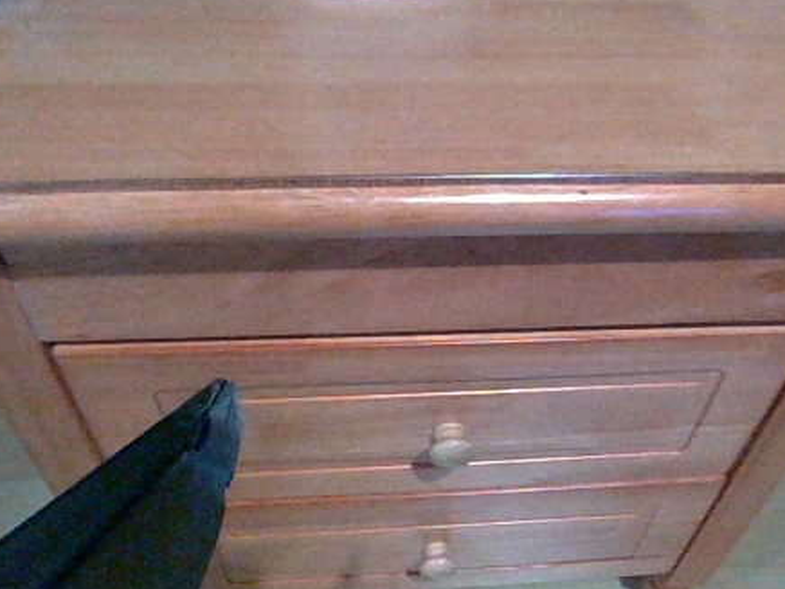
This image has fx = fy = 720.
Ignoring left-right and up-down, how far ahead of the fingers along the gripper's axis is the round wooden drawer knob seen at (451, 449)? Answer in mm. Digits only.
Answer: 202
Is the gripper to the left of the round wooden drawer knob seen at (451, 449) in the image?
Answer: no
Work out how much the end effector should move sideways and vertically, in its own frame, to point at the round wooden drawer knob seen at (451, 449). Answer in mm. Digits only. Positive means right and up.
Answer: -13, -207
